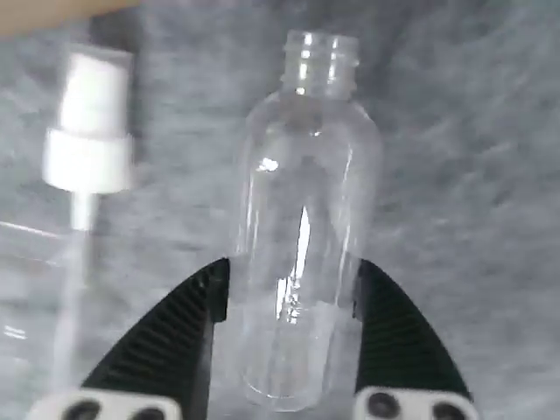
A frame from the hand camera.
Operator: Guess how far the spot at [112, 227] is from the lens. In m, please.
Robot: 0.171 metres from the camera.
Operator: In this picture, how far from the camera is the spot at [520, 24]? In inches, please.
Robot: 4.8 inches.
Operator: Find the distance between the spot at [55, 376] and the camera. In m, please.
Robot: The spot at [55, 376] sits about 0.208 metres away.
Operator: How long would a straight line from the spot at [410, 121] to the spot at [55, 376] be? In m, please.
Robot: That's roughly 0.215 metres.
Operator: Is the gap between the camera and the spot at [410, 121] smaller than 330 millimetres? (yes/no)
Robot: Yes.
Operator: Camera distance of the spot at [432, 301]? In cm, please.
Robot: Roughly 16.9 centimetres.
